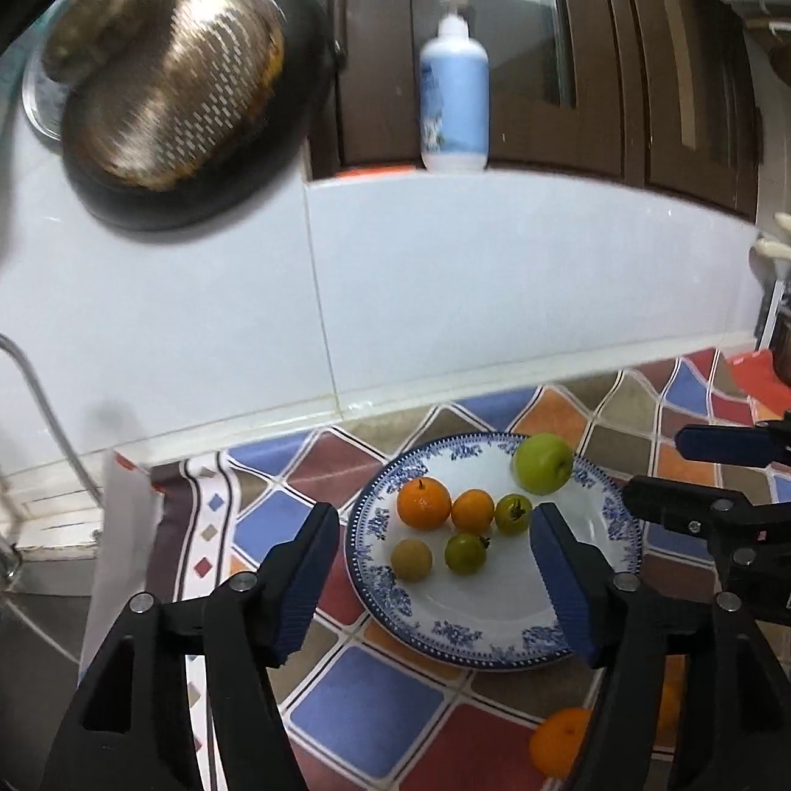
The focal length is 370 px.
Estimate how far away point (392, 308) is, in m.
0.306
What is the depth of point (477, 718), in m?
0.156
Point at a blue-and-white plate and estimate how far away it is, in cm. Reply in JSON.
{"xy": [510, 608], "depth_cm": 21.4}
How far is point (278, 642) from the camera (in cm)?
6.3
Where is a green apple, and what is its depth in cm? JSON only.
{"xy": [543, 462], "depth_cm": 27.7}
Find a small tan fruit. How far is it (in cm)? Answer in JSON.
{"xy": [411, 558], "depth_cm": 23.0}
